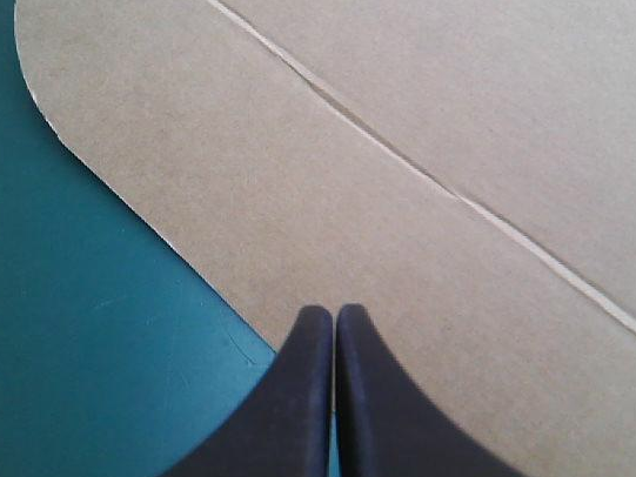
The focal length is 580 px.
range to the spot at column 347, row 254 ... 26.4 cm.
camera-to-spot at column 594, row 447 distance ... 23.4 cm.
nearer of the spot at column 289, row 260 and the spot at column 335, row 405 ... The spot at column 335, row 405.
